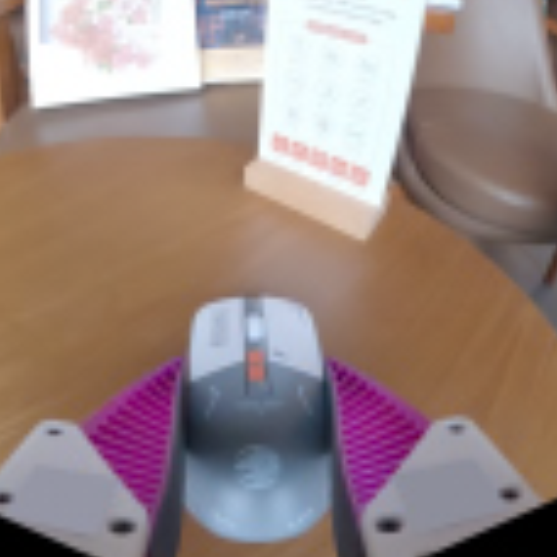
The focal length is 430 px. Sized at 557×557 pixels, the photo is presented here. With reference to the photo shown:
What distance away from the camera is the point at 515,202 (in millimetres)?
538

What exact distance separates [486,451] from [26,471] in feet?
0.36

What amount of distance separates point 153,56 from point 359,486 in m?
0.70

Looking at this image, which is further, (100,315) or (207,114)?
(207,114)

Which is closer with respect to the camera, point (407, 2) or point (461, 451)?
point (461, 451)

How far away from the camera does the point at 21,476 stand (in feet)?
0.25

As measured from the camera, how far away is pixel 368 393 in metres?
0.13

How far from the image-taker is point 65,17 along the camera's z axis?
531 millimetres

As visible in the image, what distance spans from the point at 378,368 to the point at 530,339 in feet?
0.36

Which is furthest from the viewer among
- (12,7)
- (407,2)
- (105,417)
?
(12,7)

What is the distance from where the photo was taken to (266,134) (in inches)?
12.07

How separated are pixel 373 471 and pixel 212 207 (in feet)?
0.80

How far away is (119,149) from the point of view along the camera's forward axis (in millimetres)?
351

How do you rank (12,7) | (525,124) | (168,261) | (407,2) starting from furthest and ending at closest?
(525,124), (12,7), (168,261), (407,2)

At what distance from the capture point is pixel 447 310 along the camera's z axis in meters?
0.26

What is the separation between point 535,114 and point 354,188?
0.75 meters

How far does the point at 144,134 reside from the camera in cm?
53.6

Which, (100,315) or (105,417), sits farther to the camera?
(100,315)

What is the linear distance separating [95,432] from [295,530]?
83 mm

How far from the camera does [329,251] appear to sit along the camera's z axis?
286 mm

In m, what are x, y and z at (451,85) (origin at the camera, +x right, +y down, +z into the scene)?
(0.386, -0.403, 0.809)

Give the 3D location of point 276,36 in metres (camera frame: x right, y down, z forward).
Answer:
(0.000, -0.157, 0.248)

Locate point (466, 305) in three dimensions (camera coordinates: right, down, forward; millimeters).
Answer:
(123, 22, 262)
